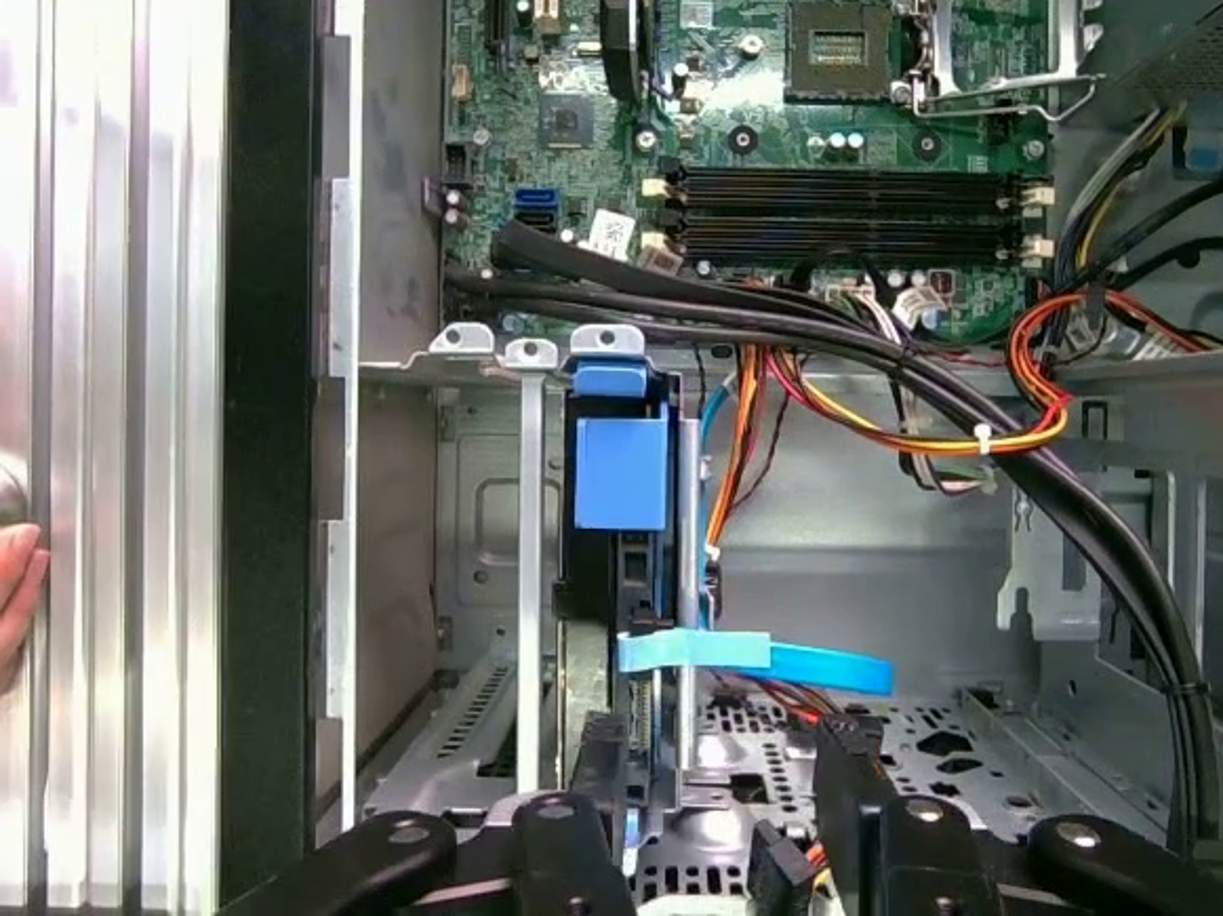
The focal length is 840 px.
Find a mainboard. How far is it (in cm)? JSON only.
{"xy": [779, 43], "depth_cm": 33.6}
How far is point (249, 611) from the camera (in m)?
0.18
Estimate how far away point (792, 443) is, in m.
0.35
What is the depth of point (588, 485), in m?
0.19
